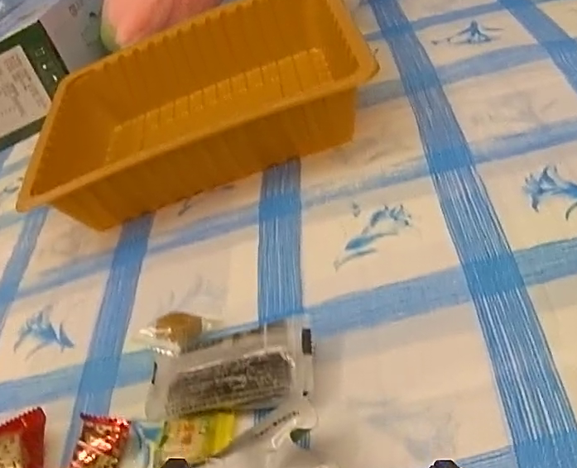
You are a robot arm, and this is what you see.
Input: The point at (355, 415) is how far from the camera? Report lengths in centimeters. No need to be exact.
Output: 27
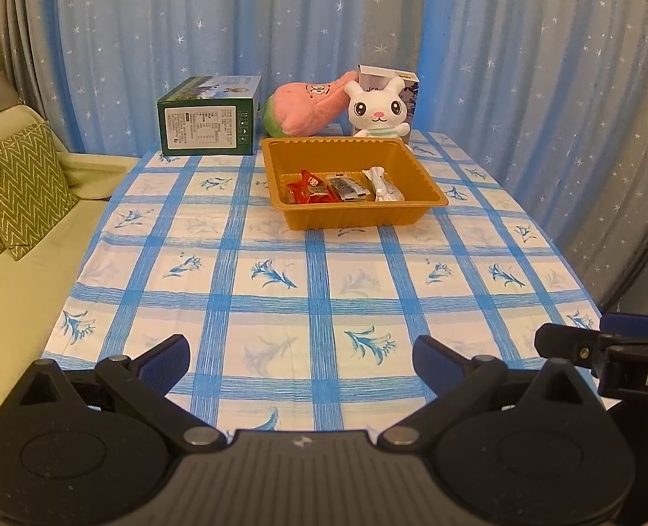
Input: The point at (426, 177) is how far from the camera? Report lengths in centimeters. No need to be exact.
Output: 54
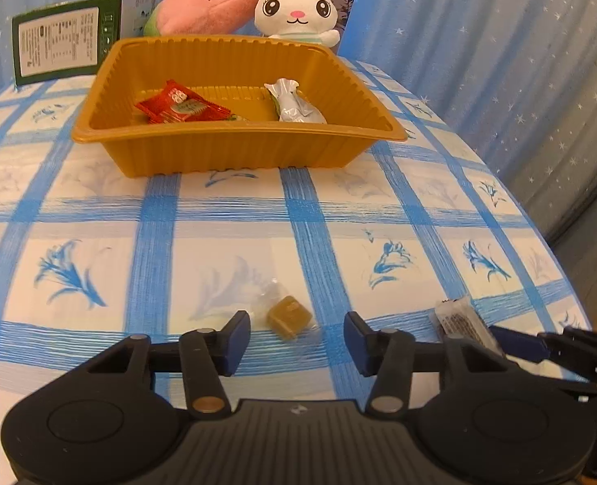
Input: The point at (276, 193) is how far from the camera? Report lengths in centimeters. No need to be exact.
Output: 25
